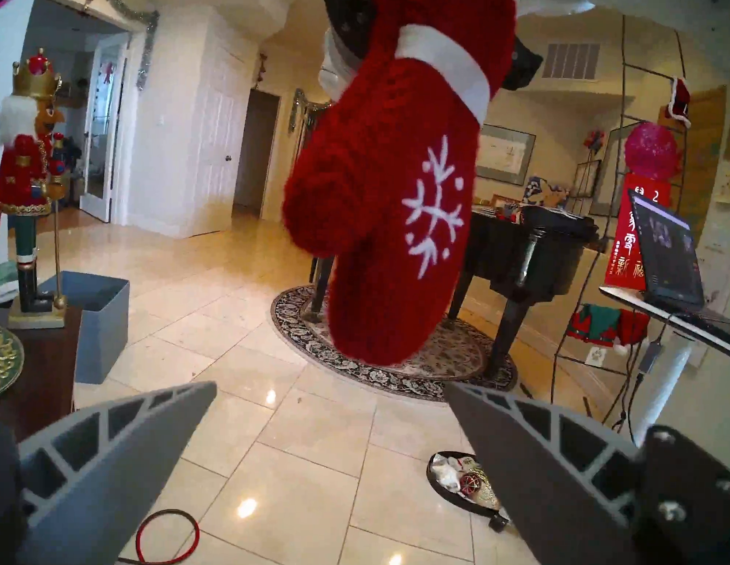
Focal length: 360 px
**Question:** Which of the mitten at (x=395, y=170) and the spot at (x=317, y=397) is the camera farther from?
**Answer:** the spot at (x=317, y=397)

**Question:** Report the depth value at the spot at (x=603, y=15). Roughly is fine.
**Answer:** 8 feet

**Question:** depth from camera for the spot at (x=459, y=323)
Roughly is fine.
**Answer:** 10 feet

